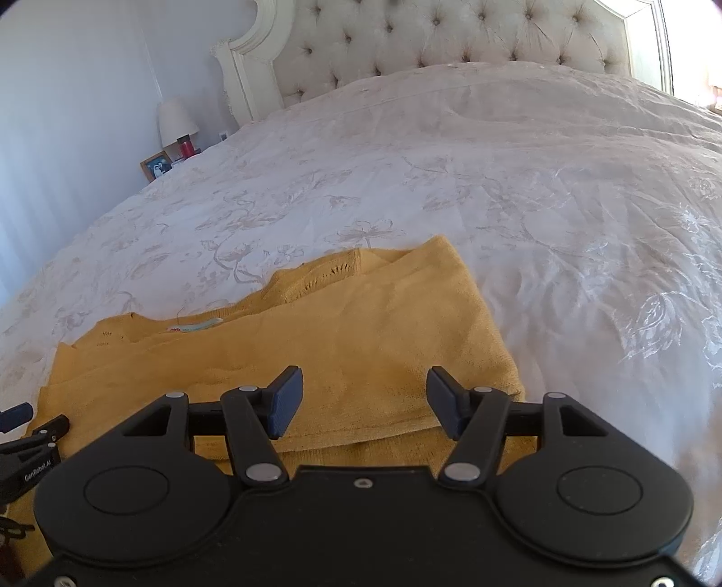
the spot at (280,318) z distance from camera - 23 cm
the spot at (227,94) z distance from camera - 118 cm
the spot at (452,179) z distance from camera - 37 cm
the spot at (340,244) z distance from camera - 31 cm
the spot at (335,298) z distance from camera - 23 cm
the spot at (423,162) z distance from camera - 43 cm
